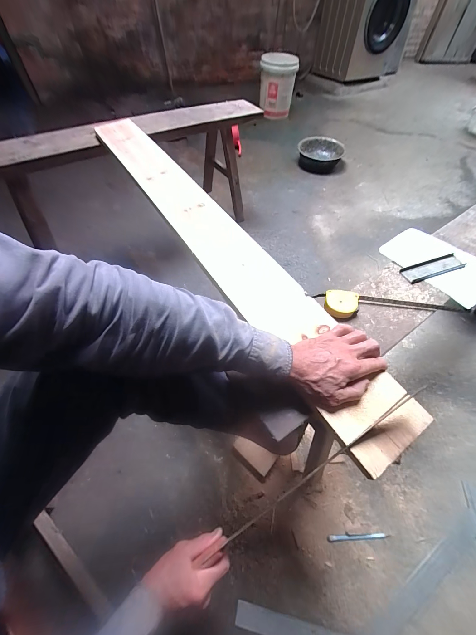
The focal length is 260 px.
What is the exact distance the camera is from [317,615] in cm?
57.5

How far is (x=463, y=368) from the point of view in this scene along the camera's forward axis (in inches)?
36.41

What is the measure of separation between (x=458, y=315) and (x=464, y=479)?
636mm

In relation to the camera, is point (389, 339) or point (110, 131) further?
point (110, 131)

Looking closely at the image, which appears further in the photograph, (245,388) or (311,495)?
(311,495)

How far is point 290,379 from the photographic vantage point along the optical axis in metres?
0.392

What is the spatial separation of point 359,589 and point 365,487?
8.43 inches

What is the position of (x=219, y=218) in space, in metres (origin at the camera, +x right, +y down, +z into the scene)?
(-0.043, -0.234, 0.608)

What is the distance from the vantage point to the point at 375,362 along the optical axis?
380mm

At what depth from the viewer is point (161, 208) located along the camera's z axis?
0.637 m

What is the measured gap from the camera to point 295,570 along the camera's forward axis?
2.050 feet

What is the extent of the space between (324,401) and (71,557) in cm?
69.3

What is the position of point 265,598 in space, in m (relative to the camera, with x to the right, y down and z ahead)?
(0.063, 0.650, 0.596)

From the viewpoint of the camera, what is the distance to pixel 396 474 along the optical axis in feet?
2.425

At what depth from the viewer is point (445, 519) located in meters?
0.673

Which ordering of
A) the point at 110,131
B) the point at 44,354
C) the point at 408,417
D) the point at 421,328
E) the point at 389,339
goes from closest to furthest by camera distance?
the point at 44,354 → the point at 408,417 → the point at 389,339 → the point at 110,131 → the point at 421,328

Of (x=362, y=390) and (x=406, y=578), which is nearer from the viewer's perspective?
(x=362, y=390)

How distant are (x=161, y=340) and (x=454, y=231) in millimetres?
747

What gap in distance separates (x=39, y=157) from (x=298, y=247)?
1.063m

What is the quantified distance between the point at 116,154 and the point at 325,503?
1.162 meters

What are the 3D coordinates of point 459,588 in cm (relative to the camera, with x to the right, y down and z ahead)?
(51.5, 62.9, 59.7)

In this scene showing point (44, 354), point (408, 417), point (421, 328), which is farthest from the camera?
point (421, 328)

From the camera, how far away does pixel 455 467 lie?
0.740 metres
